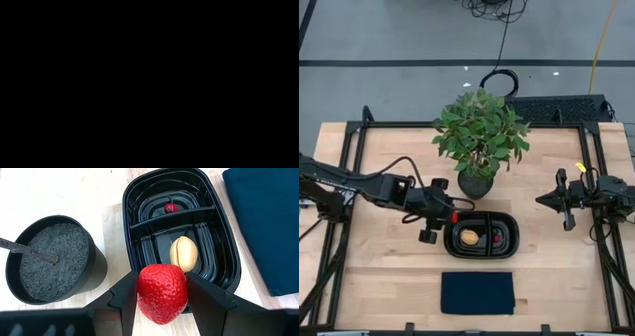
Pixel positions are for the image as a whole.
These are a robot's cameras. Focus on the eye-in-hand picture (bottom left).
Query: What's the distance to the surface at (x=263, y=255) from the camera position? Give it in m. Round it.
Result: 0.23 m
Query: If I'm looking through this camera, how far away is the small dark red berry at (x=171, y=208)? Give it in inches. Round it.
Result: 11 in
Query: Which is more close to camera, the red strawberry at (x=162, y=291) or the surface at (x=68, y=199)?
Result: The red strawberry at (x=162, y=291)
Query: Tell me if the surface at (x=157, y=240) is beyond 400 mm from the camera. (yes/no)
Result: No
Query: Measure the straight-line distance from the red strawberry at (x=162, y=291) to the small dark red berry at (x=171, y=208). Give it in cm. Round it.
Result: 21 cm
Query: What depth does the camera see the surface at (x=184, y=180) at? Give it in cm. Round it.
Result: 28 cm
